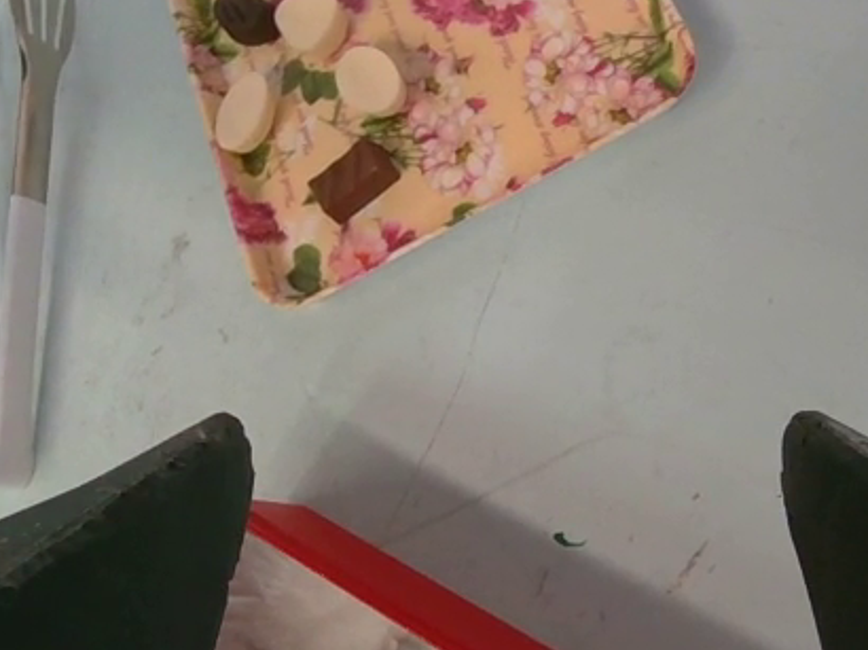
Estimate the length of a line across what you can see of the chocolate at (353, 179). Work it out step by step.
Physical size ≈ 3.7 cm
Endpoints: (322, 206), (387, 152)
Size in pixels = √((387 − 322)² + (206 − 152)²) = 85 px
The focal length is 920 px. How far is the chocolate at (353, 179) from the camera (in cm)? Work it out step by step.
Depth = focal length × physical size / size in pixels = 920 × 3.7 / 85 = 40.0 cm
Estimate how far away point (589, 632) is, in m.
0.331
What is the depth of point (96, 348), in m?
0.444
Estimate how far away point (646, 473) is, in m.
0.339
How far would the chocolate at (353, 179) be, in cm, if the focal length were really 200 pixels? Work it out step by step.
Depth = focal length × physical size / size in pixels = 200 × 3.7 / 85 = 8.7 cm
